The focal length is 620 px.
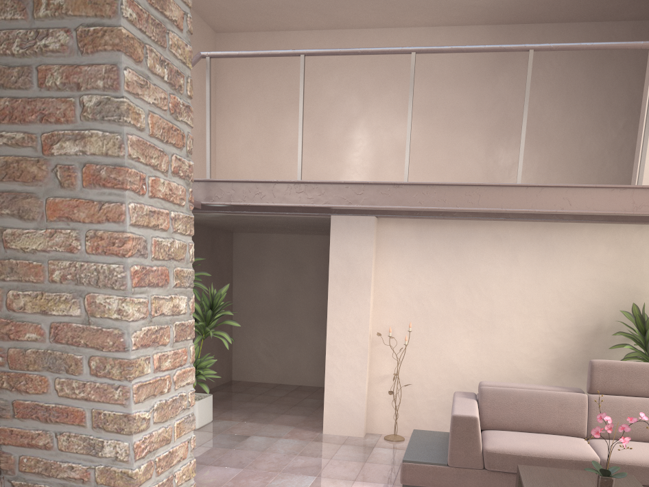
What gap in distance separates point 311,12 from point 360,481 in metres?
5.26

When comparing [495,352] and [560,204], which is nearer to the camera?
[560,204]

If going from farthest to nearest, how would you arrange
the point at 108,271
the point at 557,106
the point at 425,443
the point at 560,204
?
1. the point at 557,106
2. the point at 560,204
3. the point at 425,443
4. the point at 108,271

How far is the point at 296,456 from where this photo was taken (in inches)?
194

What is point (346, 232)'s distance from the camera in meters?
5.82

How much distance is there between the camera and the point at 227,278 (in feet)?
28.1

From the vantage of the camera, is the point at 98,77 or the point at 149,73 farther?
the point at 149,73

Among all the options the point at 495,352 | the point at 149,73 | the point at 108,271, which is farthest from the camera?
the point at 495,352

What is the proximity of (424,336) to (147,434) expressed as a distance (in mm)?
4347

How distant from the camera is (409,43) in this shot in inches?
309

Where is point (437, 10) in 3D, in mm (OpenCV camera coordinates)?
(1192, -2346, 7368)

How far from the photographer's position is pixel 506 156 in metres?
7.51

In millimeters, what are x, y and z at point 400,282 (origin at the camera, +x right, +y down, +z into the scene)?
(702, 359, 5861)

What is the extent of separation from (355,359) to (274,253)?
3.22 meters

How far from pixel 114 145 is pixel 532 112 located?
21.6 ft

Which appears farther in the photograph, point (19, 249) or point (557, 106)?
point (557, 106)

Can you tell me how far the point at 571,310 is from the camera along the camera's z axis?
5.51 m

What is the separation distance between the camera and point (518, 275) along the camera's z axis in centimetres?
563

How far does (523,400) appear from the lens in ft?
14.9

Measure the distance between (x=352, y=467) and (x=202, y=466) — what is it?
1.18 m

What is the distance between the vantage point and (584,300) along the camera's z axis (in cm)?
549

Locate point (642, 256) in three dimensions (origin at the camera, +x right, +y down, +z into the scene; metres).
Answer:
(2.73, 0.11, 5.42)

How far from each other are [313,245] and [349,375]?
10.1 feet
